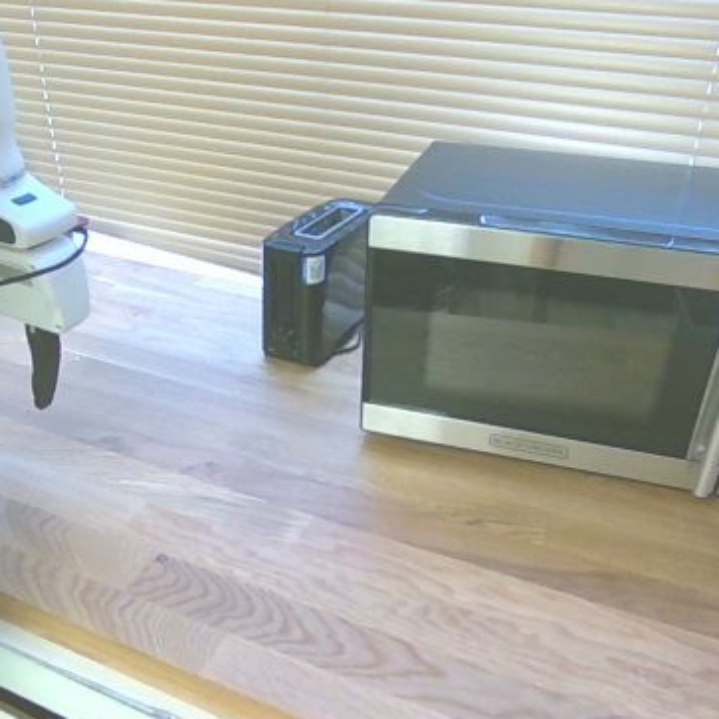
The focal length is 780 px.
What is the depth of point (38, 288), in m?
0.643
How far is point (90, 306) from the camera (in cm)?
66.9
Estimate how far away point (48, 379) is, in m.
0.717
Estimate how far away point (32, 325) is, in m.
0.679
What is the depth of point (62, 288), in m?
0.636
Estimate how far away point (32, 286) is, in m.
0.646
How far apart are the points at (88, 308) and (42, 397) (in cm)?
11.1
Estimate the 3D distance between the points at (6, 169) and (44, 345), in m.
0.154
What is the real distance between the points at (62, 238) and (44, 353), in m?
0.110
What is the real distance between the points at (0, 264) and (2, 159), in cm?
8.8
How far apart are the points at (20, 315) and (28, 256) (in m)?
0.070
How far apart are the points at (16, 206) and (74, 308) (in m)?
0.091
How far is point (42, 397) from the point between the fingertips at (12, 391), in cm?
5.2
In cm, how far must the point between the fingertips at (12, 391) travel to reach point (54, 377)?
5.9
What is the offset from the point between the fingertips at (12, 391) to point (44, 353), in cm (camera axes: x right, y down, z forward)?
5.1, -3.4, -5.8
